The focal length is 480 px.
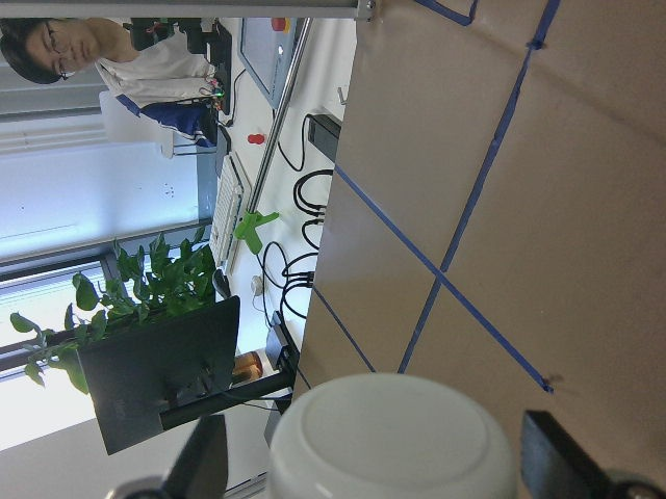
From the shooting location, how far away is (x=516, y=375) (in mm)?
480

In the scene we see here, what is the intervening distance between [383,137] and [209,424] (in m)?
0.487

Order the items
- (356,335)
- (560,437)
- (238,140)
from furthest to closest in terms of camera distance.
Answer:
(238,140) > (356,335) > (560,437)

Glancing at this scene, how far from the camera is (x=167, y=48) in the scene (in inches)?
56.42

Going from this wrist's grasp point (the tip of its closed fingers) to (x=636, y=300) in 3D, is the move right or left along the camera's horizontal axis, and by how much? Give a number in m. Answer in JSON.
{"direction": "right", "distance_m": 0.213}

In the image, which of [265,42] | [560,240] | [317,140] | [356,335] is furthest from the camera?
[265,42]

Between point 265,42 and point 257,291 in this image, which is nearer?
point 265,42

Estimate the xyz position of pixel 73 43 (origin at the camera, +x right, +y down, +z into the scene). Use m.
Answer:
(-0.711, -0.562, 1.309)

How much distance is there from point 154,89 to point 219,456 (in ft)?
5.110

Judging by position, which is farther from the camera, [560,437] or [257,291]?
[257,291]

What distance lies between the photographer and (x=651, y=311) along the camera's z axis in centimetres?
35.2

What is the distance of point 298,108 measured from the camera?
889mm

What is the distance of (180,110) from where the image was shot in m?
1.606

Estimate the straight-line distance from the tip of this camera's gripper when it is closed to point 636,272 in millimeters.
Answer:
289

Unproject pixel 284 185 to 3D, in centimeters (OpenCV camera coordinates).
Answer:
(-10.7, -13.5, 102.3)

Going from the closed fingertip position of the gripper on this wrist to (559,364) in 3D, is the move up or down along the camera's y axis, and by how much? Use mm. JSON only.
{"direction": "down", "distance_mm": 45}

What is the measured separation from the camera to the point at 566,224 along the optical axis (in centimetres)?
39.6

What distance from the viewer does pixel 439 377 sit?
23.24 inches

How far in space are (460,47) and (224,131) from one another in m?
0.926

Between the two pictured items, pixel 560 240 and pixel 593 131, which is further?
pixel 560 240

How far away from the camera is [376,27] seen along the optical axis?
538 mm

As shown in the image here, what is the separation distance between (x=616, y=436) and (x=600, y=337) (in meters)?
0.086

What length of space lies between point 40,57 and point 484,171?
130.6 centimetres

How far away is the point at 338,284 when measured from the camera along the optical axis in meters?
0.763

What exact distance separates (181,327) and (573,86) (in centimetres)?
83.9

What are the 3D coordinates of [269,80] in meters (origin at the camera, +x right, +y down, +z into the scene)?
(-0.125, -0.320, 0.915)

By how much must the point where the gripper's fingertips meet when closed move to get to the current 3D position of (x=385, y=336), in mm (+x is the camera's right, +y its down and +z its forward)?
(59, 64, 517)
